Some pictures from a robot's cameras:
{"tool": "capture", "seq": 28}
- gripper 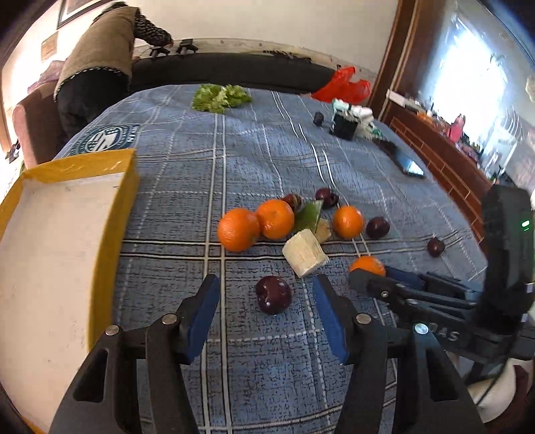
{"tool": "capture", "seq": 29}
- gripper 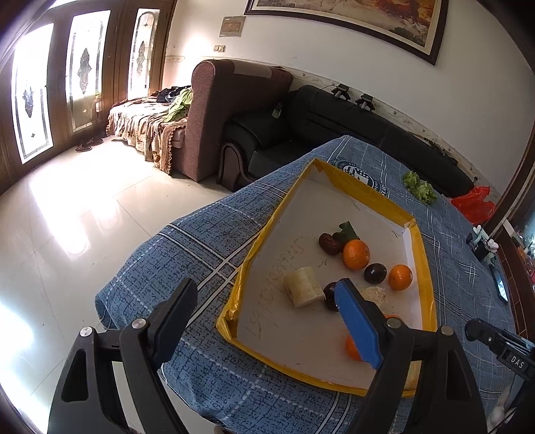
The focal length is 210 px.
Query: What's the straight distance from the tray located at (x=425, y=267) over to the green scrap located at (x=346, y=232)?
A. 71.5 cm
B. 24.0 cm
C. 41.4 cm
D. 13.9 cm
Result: D
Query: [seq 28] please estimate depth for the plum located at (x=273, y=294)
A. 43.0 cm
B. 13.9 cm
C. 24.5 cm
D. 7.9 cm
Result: B
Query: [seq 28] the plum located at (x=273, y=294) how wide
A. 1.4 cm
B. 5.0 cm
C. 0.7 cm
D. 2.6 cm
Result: D
